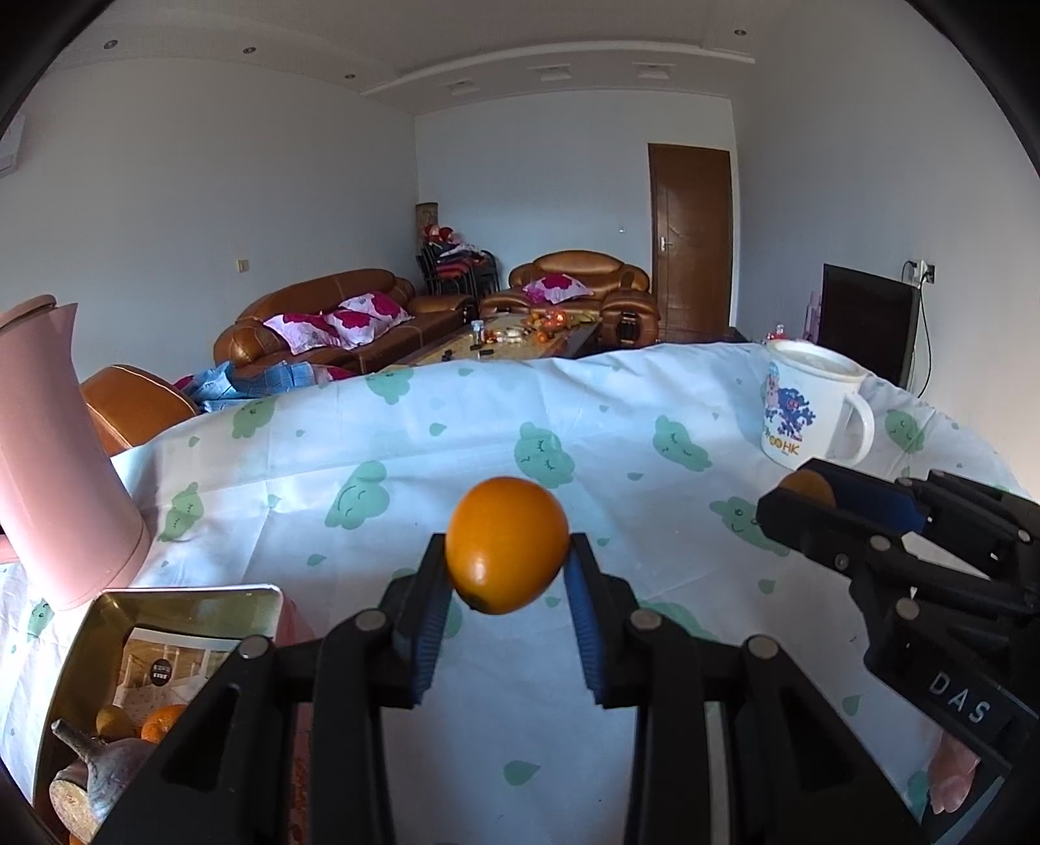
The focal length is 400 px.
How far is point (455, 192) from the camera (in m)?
3.813
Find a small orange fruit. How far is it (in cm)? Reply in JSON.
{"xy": [507, 541], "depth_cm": 9.8}
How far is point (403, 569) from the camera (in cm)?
22.0
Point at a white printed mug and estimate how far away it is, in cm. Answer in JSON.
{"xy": [810, 383], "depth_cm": 24.1}
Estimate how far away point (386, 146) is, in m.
3.208
